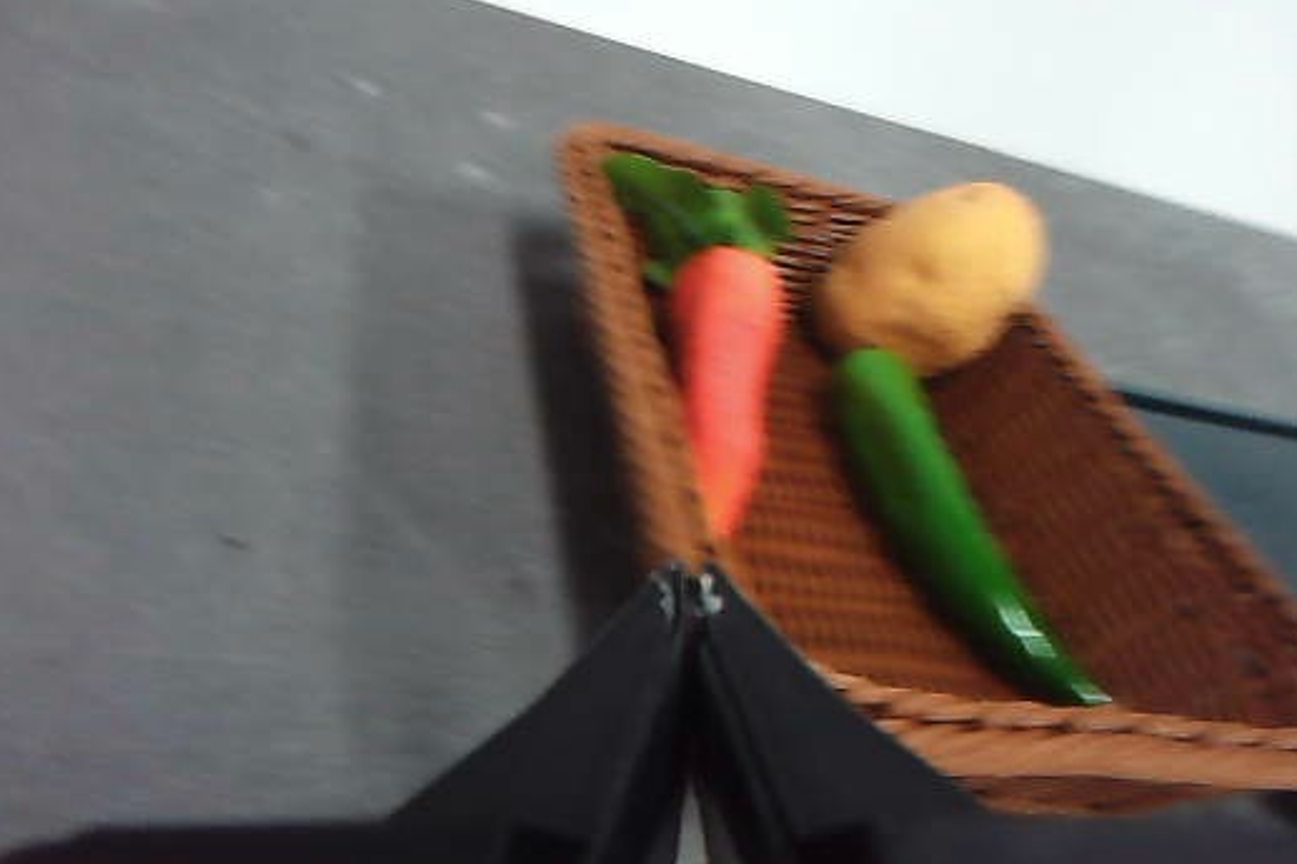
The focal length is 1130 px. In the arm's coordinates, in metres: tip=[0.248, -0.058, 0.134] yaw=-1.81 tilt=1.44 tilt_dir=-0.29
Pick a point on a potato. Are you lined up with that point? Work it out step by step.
Potato: pixel (930, 284)
Going straight down, the gripper lands: below the image
Error right in the image ≈ 0.113 m
Error up in the image ≈ 0.277 m
Image right, in the arm's axes = (cos(yaw), sin(yaw)) = (cos(-1.81), sin(-1.81)) = (-0.237, -0.972)
Image up, in the arm's axes = (-sin(yaw), cos(yaw)) = (0.972, -0.237)
Move = error right × image right + error up × image up = 0.113 × (-0.237, -0.972) + 0.277 × (0.972, -0.237) = (0.242, -0.175) m
New position = tip + move = (0.248, -0.058) + (0.242, -0.175) = (0.490, -0.233) m
Distance to move = √(0.242² + (-0.175)²) = 0.299 m
Lined up (within 0.02 m)? 0.299 ≥ 0.02, so no
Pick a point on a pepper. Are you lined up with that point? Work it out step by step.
Pepper: pixel (912, 484)
Going straight down, the gripper lands: below the image
Error right in the image ≈ 0.106 m
Error up in the image ≈ 0.191 m
Image right, in the arm's axes = (cos(yaw), sin(yaw)) = (cos(-1.81), sin(-1.81)) = (-0.237, -0.972)
Image up, in the arm's axes = (-sin(yaw), cos(yaw)) = (0.972, -0.237)
Move = error right × image right + error up × image up = 0.106 × (-0.237, -0.972) + 0.191 × (0.972, -0.237) = (0.161, -0.148) m
New position = tip + move = (0.248, -0.058) + (0.161, -0.148) = (0.409, -0.206) m
Distance to move = √(0.161² + (-0.148)²) = 0.219 m
Lined up (within 0.02 m)? 0.219 ≥ 0.02, so no
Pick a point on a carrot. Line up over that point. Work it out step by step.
Carrot: pixel (712, 236)
Going straight down, the gripper lands: below the image
Error right in the image ≈ 0.035 m
Error up in the image ≈ 0.297 m
Image right, in the arm's axes = (cos(yaw), sin(yaw)) = (cos(-1.81), sin(-1.81)) = (-0.237, -0.972)
Image up, in the arm's axes = (-sin(yaw), cos(yaw)) = (0.972, -0.237)
Move = error right × image right + error up × image up = 0.035 × (-0.237, -0.972) + 0.297 × (0.972, -0.237) = (0.280, -0.104) m
New position = tip + move = (0.248, -0.058) + (0.280, -0.104) = (0.528, -0.162) m
Distance to move = √(0.280² + (-0.104)²) = 0.299 m
Lined up before the move (within 0.02 m)? 0.299 ≥ 0.02, so no
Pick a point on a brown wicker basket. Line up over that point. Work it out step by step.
Brown wicker basket: pixel (1225, 684)
Going straight down, the gripper lands: below the image
Error right in the image ≈ 0.188 m
Error up in the image ≈ 0.132 m
Image right, in the arm's axes = (cos(yaw), sin(yaw)) = (cos(-1.81), sin(-1.81)) = (-0.237, -0.972)
Image up, in the arm's axes = (-sin(yaw), cos(yaw)) = (0.972, -0.237)
Move = error right × image right + error up × image up = 0.188 × (-0.237, -0.972) + 0.132 × (0.972, -0.237) = (0.084, -0.214) m
New position = tip + move = (0.248, -0.058) + (0.084, -0.214) = (0.332, -0.272) m
Distance to move = √(0.084² + (-0.214)²) = 0.230 m
Lined up before the move (within 0.02 m)? 0.230 ≥ 0.02, so no
